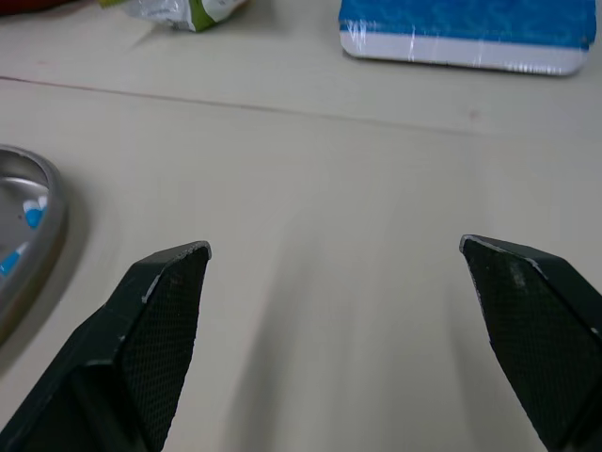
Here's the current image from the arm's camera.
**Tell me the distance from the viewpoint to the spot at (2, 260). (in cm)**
17.5 centimetres

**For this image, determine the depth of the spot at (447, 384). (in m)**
0.128 metres

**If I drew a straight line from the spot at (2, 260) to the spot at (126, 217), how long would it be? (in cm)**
5.9 centimetres

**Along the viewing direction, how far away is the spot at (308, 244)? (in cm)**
17.9 centimetres

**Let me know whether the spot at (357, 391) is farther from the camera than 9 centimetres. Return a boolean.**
true

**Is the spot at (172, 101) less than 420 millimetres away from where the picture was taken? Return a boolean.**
true

